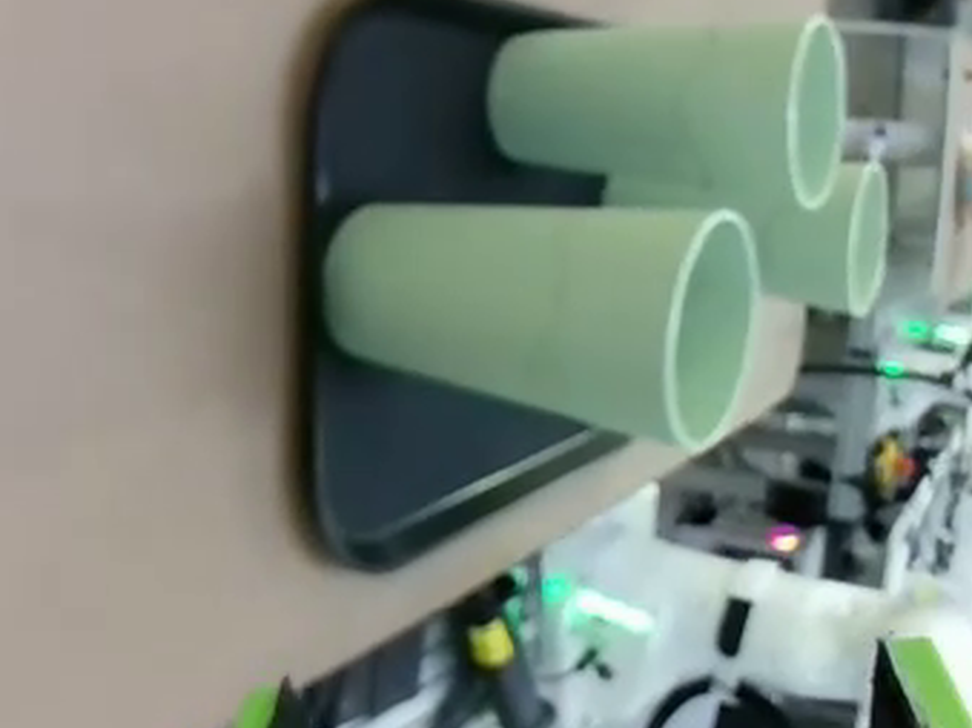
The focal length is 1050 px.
The true width of the cup at (597, 316) is 7.3 cm.
